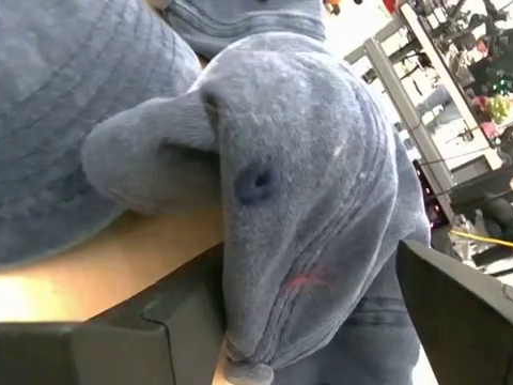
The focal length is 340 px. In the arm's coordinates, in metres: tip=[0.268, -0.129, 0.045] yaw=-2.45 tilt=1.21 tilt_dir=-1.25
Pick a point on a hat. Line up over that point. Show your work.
Hat: at (49, 63)
Where the gripper would land: (313, 252)
Gap right in the image ~ -0.086 m
Gap up in the image ~ 0.028 m
Image right, in the arm's axes = (cos(yaw), sin(yaw)) = (cos(-2.45), sin(-2.45)) = (-0.770, -0.638)
Image up, in the arm's axes = (-sin(yaw), cos(yaw)) = (0.638, -0.770)
Move = gap right * image right + gap up * image up = -0.086 * (-0.770, -0.638) + 0.028 * (0.638, -0.770) = (0.084, 0.033) m
Target = tip + move = (0.268, -0.129) + (0.084, 0.033) = (0.352, -0.096) m
Distance to move = sqrt(0.084**2 + 0.033**2) = 0.090 m
Lined up before moving (within 0.02 m)? 0.090 >= 0.02, so no
